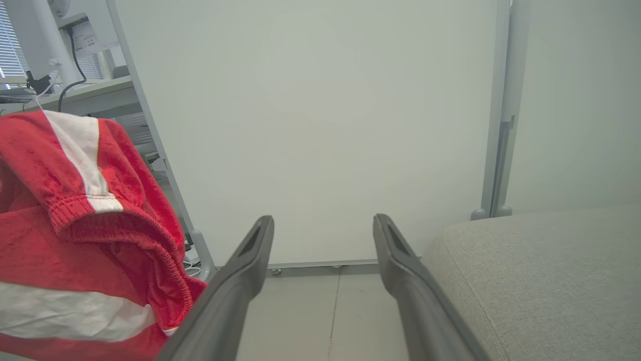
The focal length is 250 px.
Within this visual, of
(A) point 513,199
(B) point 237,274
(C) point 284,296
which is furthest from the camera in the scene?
(C) point 284,296

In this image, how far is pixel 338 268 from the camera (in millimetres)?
955

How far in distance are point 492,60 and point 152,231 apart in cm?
77.1

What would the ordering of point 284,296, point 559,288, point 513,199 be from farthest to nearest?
point 284,296 > point 513,199 > point 559,288

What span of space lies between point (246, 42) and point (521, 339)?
30.85 inches

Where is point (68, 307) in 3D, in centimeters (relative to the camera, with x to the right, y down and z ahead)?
(-18.5, 7.8, 17.2)

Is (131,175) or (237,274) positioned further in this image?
(131,175)

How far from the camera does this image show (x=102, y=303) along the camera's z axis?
0.19 meters

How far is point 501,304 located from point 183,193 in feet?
2.89

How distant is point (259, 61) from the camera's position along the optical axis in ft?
2.11

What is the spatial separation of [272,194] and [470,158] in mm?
592

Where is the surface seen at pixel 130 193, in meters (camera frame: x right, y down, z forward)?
(-0.165, -0.006, 0.211)

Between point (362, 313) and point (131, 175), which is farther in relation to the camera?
point (362, 313)

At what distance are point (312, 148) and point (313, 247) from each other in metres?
0.35

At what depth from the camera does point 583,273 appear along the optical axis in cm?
28.6

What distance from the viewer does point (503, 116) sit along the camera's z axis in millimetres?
632

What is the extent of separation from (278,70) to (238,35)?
132 millimetres

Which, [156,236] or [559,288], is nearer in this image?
[156,236]

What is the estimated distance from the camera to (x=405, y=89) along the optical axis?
2.074 ft

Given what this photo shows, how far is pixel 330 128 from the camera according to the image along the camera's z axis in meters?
0.69

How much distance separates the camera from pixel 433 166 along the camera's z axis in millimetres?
700

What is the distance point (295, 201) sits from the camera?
79.2cm

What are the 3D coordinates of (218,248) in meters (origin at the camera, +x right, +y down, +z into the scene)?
(-0.381, 0.178, 0.909)
